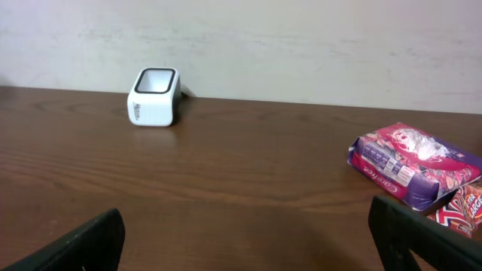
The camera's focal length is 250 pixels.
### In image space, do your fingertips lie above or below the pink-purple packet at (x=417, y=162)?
below

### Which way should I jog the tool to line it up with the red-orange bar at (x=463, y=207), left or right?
right

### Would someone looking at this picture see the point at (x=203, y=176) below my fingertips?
no

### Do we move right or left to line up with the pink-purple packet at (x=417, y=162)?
right

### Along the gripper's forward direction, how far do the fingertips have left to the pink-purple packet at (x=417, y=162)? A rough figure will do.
roughly 20 centimeters

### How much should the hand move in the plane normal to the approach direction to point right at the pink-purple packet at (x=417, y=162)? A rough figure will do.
23 centimeters right, then 9 centimeters down

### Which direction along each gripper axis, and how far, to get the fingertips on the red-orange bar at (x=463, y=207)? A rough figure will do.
25 centimeters right, then 12 centimeters down, then 15 centimeters forward

